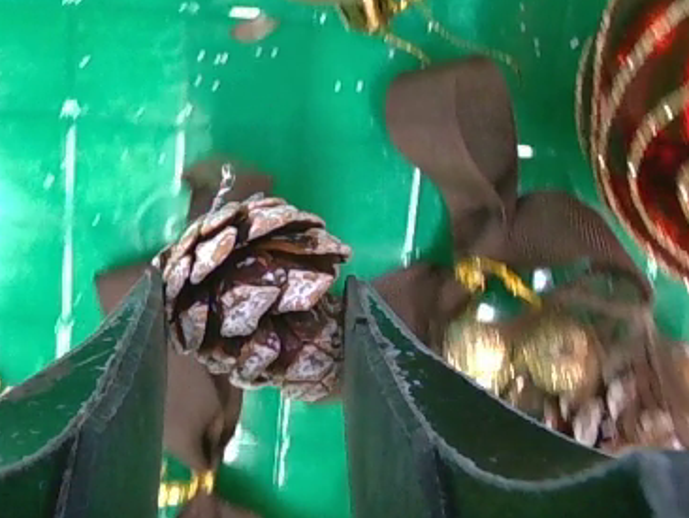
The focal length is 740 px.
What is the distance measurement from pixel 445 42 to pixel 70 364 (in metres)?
0.106

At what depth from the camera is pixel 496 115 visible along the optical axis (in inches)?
5.90

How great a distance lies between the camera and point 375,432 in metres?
0.080

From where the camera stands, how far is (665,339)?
15.4 cm

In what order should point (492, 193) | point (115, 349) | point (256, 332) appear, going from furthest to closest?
point (492, 193), point (256, 332), point (115, 349)

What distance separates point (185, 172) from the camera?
16.8cm

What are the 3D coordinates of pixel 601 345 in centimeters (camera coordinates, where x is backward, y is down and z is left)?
(-15.3, 1.7, -5.1)

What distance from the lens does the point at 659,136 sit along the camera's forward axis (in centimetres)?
11.4

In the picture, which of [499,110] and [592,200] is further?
[592,200]

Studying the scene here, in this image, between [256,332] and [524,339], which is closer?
[256,332]

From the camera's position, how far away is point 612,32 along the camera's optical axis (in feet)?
0.405

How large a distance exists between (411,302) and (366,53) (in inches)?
2.23

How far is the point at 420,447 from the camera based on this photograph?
73mm

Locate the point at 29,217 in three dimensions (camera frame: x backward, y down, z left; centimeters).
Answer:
(-17.0, -1.0, 7.5)

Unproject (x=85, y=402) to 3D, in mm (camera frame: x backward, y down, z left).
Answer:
(-82, 16, 29)

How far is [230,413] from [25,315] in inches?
2.19

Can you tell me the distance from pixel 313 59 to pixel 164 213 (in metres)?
0.050

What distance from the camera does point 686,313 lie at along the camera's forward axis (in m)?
0.179

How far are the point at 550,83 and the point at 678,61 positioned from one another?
2.17 inches

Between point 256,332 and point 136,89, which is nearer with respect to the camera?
point 256,332

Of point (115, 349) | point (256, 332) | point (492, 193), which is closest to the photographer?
point (115, 349)

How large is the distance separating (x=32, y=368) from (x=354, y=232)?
8.7 centimetres

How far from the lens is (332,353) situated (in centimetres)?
11.0
